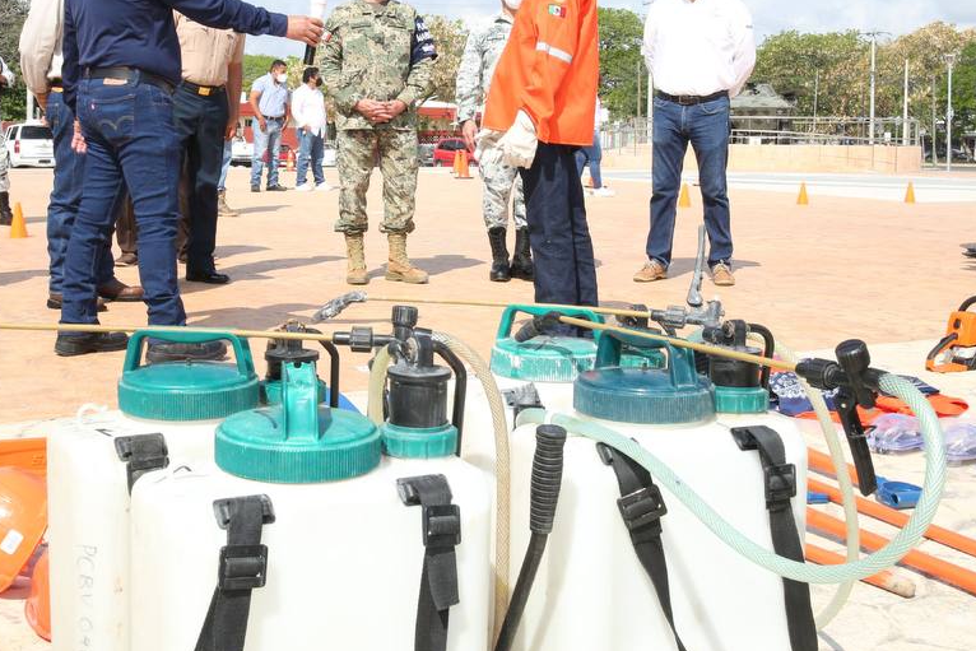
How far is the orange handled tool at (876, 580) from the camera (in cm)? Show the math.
Edges: (804, 548), (915, 592)
Real span parallel to the image plane ≈ 28.5 cm
Span in pixels = √((915 - 804)² + (592 - 548)²) = 119 px
Focal length ≈ 1160 px
Distance = focal length · real span / span in pixels = 1160 · 28.5 / 119 = 277.8 cm
